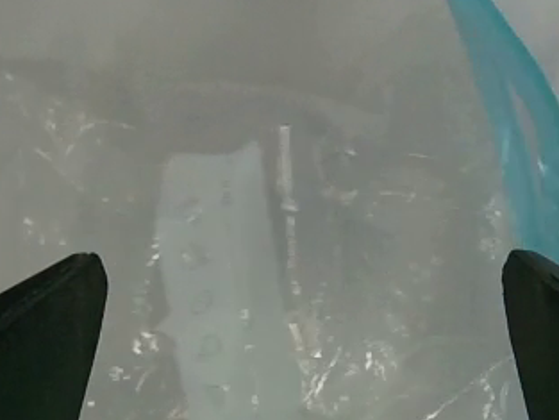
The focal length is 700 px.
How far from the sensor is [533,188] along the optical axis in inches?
12.53

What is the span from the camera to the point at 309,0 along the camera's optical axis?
372 millimetres

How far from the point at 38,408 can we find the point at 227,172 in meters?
0.264

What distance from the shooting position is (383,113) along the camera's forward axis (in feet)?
1.144

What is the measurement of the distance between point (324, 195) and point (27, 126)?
0.640 feet

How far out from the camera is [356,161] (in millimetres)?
350

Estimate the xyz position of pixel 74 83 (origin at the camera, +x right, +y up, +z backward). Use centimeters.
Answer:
(-12.3, 7.6, -41.8)

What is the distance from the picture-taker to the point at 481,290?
32.0cm

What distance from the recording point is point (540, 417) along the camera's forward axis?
125mm

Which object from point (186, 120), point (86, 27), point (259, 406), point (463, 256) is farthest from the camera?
point (86, 27)

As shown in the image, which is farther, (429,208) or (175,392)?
(175,392)

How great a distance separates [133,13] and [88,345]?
313 millimetres

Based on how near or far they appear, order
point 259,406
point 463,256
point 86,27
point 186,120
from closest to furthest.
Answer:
1. point 463,256
2. point 259,406
3. point 186,120
4. point 86,27

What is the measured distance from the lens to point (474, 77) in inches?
13.21

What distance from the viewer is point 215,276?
36.7cm

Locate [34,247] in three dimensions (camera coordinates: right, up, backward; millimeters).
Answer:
(-142, -21, -410)

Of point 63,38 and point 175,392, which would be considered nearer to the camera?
point 175,392

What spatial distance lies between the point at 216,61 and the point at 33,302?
0.292 m

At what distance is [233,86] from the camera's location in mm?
381

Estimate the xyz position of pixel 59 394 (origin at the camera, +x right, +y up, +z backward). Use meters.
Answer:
(-0.038, -0.032, -0.124)

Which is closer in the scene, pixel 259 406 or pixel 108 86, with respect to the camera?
pixel 259 406

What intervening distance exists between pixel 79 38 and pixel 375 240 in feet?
0.727

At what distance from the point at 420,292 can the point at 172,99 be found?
17.4 cm
